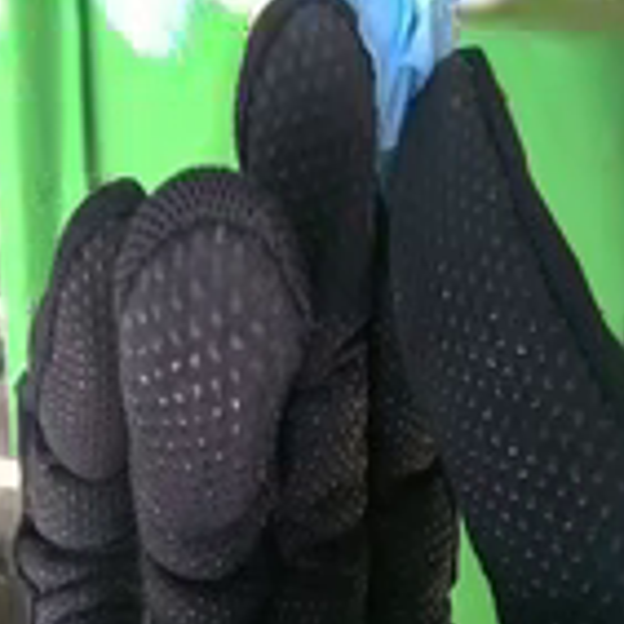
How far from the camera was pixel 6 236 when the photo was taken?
119.6cm

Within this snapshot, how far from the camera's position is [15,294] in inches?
48.21

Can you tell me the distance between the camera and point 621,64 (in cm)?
117.2

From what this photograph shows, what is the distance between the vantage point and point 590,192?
1.204 meters

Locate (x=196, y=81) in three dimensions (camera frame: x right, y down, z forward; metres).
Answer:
(-0.267, -0.297, 1.154)

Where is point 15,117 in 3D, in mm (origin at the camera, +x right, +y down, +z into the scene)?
(-703, -262, 1130)

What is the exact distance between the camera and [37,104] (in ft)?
3.791

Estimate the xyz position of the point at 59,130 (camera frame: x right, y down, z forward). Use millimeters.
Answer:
(-627, -255, 1198)

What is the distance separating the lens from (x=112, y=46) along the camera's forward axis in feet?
3.800

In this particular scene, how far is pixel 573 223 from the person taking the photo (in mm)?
1208

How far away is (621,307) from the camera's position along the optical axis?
1269 mm

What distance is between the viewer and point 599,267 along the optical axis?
1.239 m
